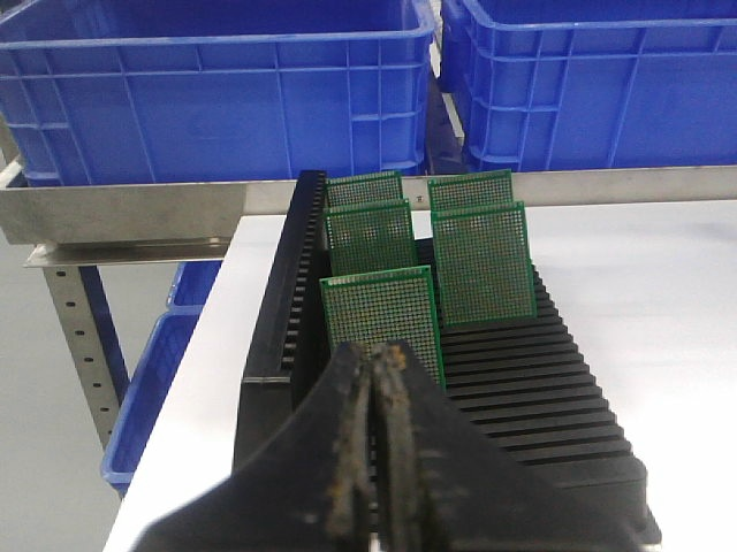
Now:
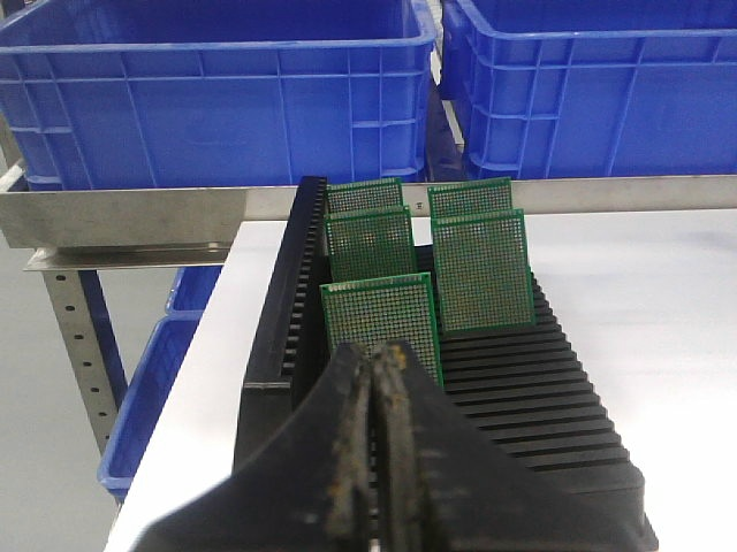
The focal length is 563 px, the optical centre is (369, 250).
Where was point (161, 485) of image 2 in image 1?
[162, 481]
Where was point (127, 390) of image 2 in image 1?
[129, 385]
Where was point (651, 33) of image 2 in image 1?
[652, 23]
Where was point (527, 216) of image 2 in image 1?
[528, 209]
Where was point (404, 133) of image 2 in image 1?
[404, 126]
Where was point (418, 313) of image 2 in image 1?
[418, 306]
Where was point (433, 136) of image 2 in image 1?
[433, 129]
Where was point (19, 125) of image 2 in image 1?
[16, 122]
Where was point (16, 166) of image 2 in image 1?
[15, 162]
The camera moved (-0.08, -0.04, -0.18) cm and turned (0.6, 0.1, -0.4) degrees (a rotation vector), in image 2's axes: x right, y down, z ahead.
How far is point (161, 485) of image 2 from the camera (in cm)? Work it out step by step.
Match in image 1: (162, 481)
Lens distortion: small
Corrected for the turn = (162, 481) rotated by (-0.6, -0.1, 0.4) degrees = (158, 487)
Parallax in x = 158 - 161 = -3 px, too small to triangulate
Depth ≈ 30.9 cm
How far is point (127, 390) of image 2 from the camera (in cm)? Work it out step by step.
Match in image 1: (129, 385)
Lens distortion: small
Corrected for the turn = (129, 385) rotated by (-0.6, -0.1, 0.4) degrees = (126, 390)
Parallax in x = 126 - 127 = -1 px, too small to triangulate
Depth ≈ 89.2 cm
